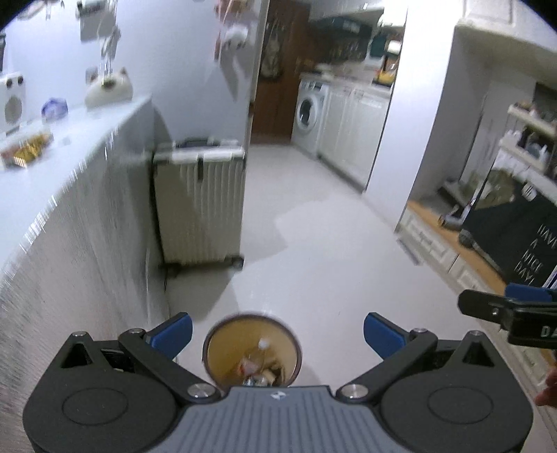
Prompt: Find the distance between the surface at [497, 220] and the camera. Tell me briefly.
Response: Roughly 100.1 centimeters.

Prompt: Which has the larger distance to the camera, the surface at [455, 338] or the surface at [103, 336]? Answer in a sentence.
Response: It would be the surface at [455, 338].

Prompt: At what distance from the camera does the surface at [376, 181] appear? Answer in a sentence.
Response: It's roughly 179.0 centimeters from the lens.

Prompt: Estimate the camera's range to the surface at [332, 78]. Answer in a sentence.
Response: The camera is 211.4 centimeters from the surface at [332, 78].

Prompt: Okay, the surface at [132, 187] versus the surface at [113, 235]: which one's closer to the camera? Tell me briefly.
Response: the surface at [113, 235]

